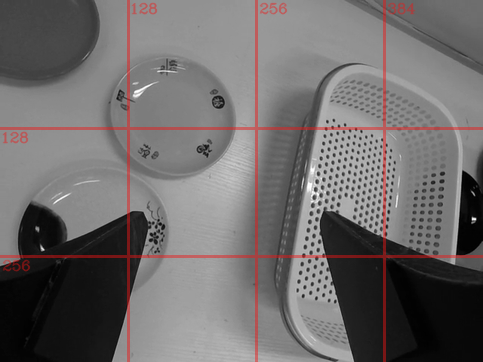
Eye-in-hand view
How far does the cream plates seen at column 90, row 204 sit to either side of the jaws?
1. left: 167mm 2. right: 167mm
1.
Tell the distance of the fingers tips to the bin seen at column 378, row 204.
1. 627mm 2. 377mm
2.
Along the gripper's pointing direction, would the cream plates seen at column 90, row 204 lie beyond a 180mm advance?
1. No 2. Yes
1.
